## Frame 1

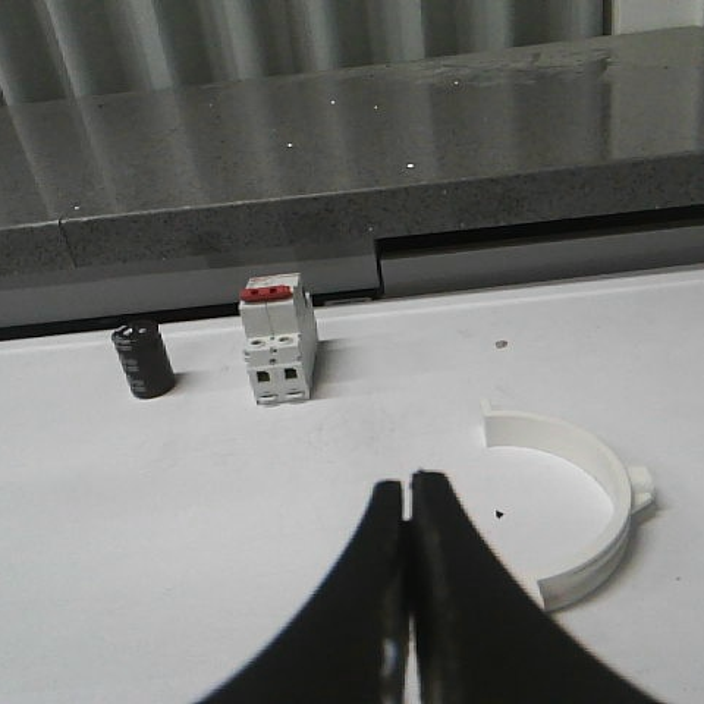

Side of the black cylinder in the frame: left.
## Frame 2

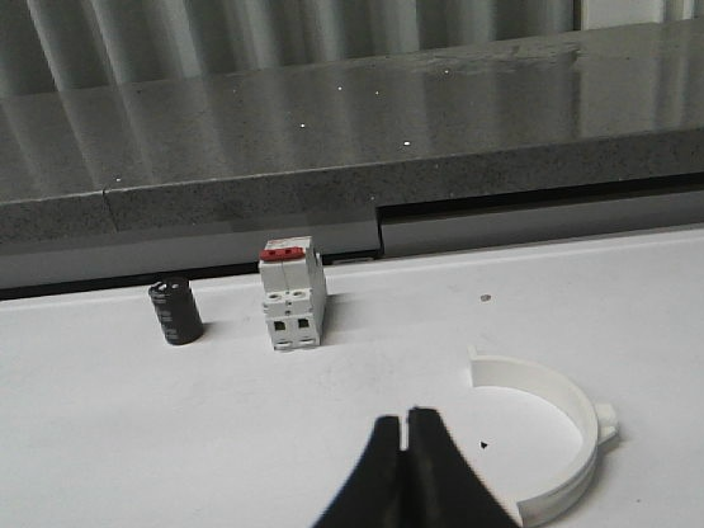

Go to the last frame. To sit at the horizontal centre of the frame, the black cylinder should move right.
